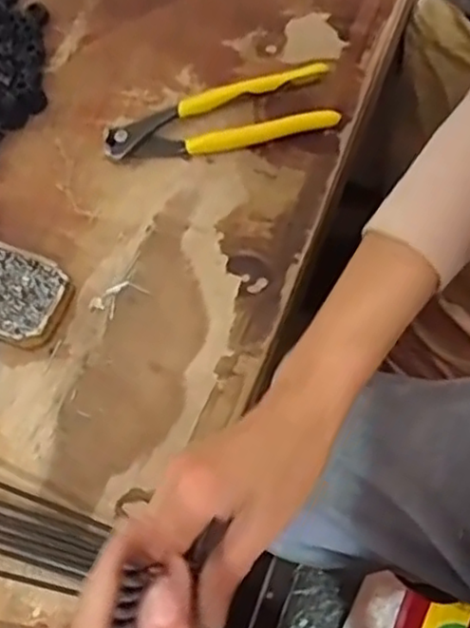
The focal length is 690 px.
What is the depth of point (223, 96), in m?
0.485
